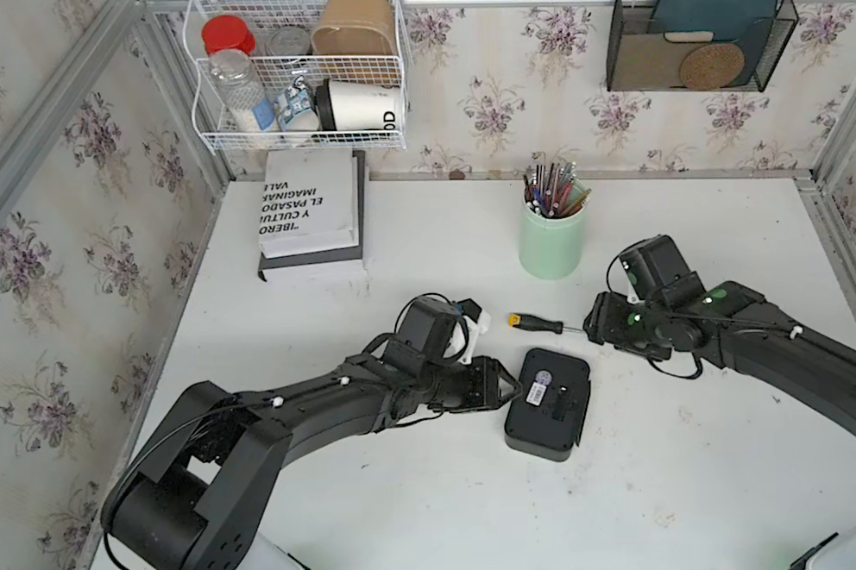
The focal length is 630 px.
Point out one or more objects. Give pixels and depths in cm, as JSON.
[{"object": "grey book underneath", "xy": [324, 256], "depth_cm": 105.9}, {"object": "clear plastic bottle", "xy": [237, 83], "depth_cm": 87.4}, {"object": "red lidded jar", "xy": [220, 31], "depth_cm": 93.9}, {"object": "teal folder", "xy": [737, 12], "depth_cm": 96.0}, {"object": "round cork coaster", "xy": [711, 66], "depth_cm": 99.2}, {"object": "white wire basket", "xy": [297, 71], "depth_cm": 95.3}]
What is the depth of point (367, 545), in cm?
86.9
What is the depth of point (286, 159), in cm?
114.4
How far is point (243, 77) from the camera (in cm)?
86.7
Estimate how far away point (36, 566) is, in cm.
74.6
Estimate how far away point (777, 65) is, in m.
0.99
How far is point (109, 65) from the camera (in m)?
0.86
